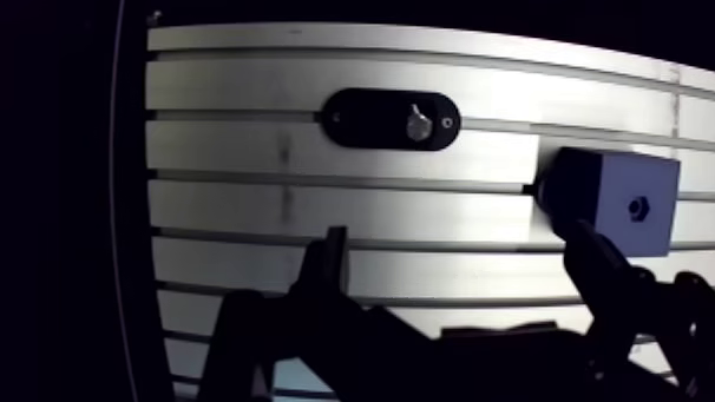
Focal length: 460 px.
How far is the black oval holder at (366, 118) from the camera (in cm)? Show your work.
Actual span ≈ 4.4 cm
Edges: (387, 148), (389, 89)
Span in the image = √((389 - 387)² + (148 - 89)²) = 59 px
Depth = focal length · actual span / span in the image = 460 · 4.4 / 59 = 34.3 cm
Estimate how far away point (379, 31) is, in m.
0.34
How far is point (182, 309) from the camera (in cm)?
36.8
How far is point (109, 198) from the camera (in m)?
0.35
